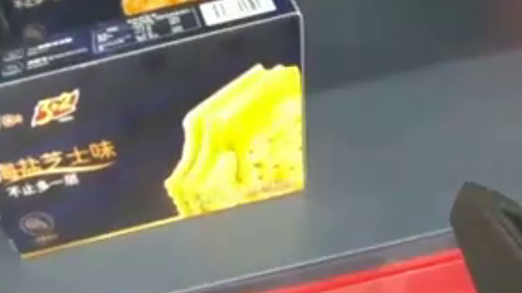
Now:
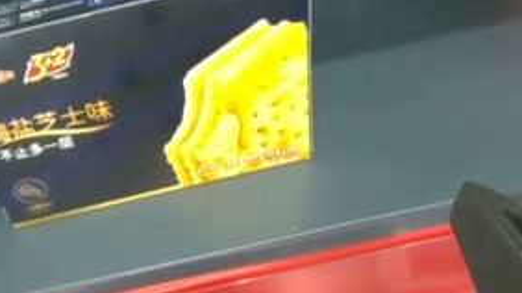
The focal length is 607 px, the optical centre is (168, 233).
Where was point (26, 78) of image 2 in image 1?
[34, 122]
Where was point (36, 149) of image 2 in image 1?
[42, 185]
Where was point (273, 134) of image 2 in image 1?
[268, 168]
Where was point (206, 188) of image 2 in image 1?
[205, 218]
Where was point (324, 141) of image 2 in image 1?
[318, 175]
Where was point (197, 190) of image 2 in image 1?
[196, 220]
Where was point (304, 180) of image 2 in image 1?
[299, 211]
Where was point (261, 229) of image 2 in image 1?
[259, 259]
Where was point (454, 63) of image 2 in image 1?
[442, 95]
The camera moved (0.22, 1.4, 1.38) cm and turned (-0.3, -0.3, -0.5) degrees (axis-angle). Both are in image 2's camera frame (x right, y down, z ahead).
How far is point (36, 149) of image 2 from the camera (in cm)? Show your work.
Match in image 1: (42, 185)
Lens distortion: small
With the camera's turn undone = (42, 185) rotated by (0.3, 0.3, 0.5) degrees = (46, 181)
Shift in y = 181 - 149 = 32 px
Pixels from centre = 181 - 233 = -52 px
Depth = (focal length · move down - pixels from centre · move ahead) / shift = (607 · 1.4 - (-52) · 1.38) / 32 = (849.8 - (-71.76)) / 32 = 921.56 / 32 = 28.8 cm
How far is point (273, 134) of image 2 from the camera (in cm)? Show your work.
Match in image 1: (268, 168)
Lens distortion: small
With the camera's turn undone = (268, 168) rotated by (0.3, 0.3, 0.5) degrees = (272, 166)
Shift in y = 166 - 134 = 32 px
Pixels from centre = 166 - 233 = -67 px
Depth = (focal length · move down - pixels from centre · move ahead) / shift = (607 · 1.4 - (-67) · 1.38) / 32 = (849.8 - (-92.46)) / 32 = 942.26 / 32 = 29.4 cm
